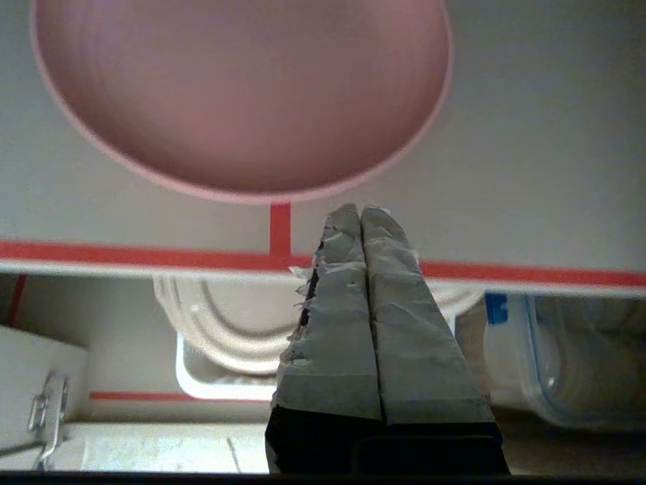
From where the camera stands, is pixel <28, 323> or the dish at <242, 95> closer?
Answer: dish at <242, 95>
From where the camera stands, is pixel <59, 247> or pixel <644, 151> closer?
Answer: pixel <59, 247>
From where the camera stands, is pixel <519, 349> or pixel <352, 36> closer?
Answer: pixel <352, 36>
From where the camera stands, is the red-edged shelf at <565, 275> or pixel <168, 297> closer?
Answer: red-edged shelf at <565, 275>
